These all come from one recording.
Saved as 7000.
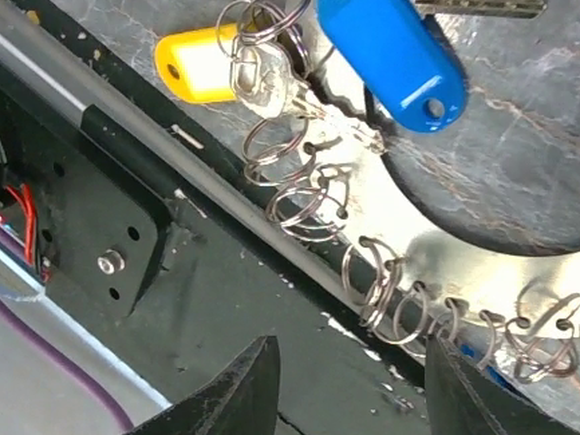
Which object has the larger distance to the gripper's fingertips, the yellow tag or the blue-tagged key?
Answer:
The yellow tag.
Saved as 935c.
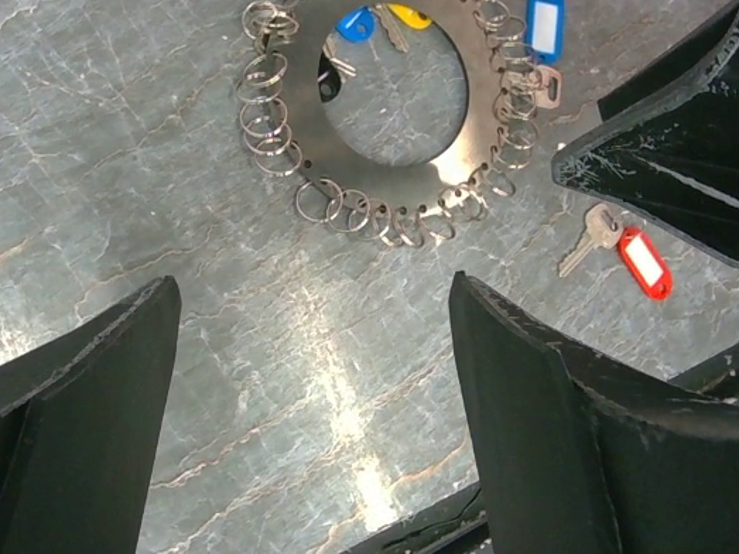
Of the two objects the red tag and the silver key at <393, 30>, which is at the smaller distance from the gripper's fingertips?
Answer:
The silver key.
